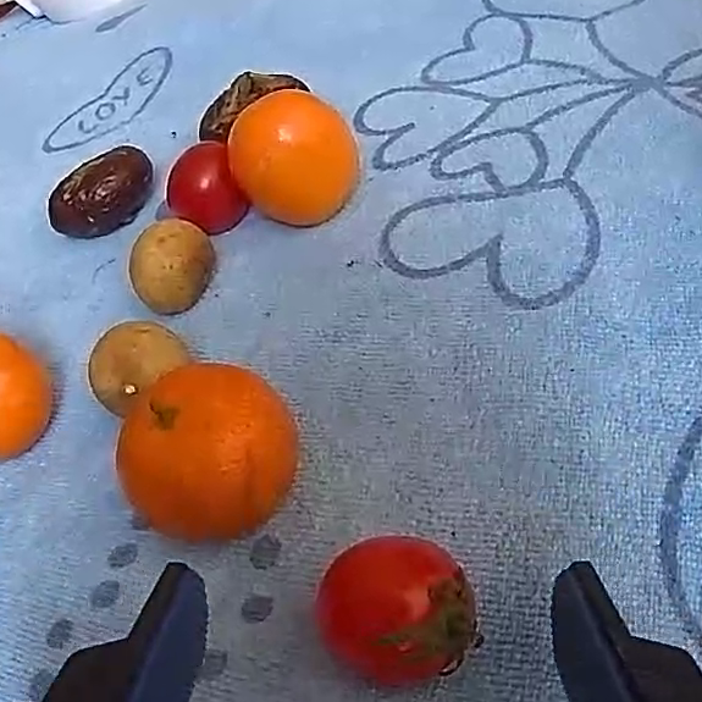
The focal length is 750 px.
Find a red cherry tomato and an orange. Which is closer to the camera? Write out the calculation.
Red cherry tomato: pixel (200, 188), depth ≈ 22.1 cm
Orange: pixel (208, 447), depth ≈ 14.3 cm
Comparison: 14.3 < 22.1
Closer to the camera: orange
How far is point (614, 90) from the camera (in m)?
0.222
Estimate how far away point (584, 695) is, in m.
0.092
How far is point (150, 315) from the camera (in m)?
0.217
